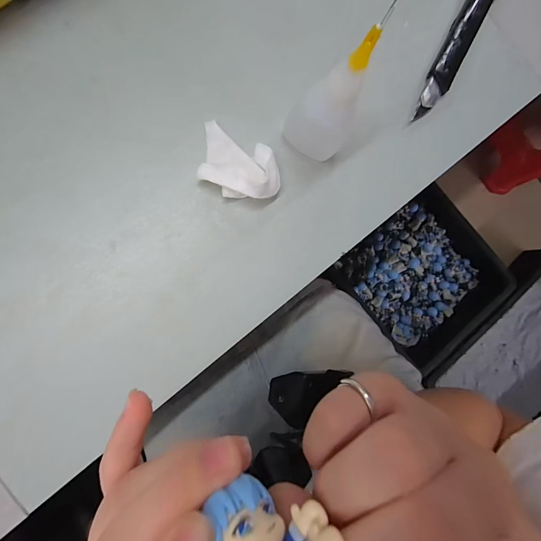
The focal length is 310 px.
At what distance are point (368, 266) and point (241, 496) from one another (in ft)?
2.85

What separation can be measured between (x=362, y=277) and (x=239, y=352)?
0.68 metres

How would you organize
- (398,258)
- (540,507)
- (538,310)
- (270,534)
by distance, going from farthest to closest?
(538,310), (398,258), (540,507), (270,534)

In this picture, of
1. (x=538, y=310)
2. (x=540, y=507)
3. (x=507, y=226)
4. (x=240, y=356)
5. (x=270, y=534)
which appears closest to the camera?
(x=270, y=534)

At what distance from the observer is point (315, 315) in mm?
377

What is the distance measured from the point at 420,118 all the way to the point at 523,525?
199 mm

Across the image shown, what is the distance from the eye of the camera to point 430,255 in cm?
96.5

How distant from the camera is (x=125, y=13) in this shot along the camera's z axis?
172 millimetres

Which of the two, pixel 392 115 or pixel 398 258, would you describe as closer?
pixel 392 115

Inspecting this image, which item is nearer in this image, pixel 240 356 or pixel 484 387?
pixel 240 356

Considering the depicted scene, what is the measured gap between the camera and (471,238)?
0.95 m

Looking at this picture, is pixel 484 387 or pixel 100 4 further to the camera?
pixel 484 387

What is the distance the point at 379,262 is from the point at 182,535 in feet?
2.96

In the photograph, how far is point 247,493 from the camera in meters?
0.10

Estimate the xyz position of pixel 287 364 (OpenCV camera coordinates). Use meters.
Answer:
(0.018, 0.103, 0.362)

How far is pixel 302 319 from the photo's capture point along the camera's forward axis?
0.37 metres

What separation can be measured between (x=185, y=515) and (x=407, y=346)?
3.174ft

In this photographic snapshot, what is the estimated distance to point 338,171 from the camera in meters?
0.19

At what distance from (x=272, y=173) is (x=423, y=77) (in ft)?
0.39

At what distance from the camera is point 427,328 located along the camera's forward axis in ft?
3.16

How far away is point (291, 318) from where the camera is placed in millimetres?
360

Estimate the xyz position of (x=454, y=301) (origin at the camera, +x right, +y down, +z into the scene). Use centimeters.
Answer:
(53.5, 8.6, 97.4)

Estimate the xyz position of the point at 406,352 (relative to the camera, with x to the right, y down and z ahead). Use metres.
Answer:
(0.385, 0.230, 0.951)
